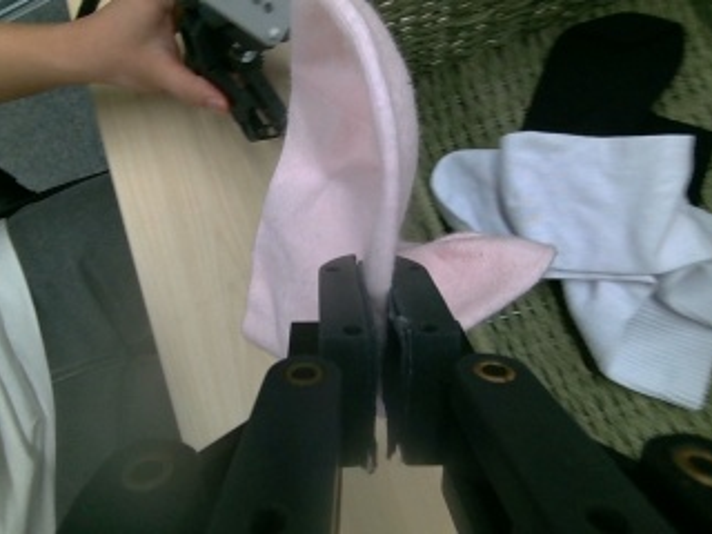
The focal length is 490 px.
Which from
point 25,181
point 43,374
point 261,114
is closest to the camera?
point 261,114

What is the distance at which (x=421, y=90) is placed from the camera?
0.36m

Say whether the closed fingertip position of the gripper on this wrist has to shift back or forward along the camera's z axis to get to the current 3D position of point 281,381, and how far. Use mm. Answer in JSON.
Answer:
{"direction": "back", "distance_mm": 44}

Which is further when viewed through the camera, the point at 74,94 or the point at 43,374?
the point at 74,94

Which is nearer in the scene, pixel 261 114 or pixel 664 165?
pixel 664 165

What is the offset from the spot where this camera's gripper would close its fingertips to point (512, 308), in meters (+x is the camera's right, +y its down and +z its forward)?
(0.103, 0.021, 0.220)

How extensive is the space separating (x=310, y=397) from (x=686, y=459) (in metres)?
0.04

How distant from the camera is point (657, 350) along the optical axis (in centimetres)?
31.4

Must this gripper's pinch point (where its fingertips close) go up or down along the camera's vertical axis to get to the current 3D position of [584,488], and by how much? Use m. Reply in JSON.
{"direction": "down", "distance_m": 0.016}

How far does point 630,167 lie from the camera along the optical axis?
11.59 inches

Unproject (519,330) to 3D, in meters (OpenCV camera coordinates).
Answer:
(0.108, 0.042, 0.330)

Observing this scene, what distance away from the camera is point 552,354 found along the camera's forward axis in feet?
1.07

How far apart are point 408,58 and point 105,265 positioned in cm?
33.4

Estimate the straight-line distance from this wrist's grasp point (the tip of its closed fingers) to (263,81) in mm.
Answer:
245

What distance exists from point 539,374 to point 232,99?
0.880 ft

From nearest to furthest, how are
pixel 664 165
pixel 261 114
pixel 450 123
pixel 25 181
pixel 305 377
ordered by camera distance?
pixel 305 377
pixel 664 165
pixel 261 114
pixel 450 123
pixel 25 181

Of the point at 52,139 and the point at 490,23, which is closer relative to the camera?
the point at 490,23

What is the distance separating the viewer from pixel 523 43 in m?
0.36

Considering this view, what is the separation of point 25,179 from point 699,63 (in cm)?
134.1

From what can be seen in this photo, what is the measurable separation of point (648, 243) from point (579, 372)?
92 millimetres

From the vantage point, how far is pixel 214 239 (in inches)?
14.45

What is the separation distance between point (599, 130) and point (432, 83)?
11.8 cm

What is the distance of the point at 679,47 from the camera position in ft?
1.07

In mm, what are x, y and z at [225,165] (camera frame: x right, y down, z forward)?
(-103, -80, 375)

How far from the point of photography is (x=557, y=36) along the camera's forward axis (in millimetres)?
355

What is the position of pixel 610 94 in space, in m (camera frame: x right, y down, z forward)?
(0.164, -0.112, 0.322)

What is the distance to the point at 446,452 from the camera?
80 millimetres
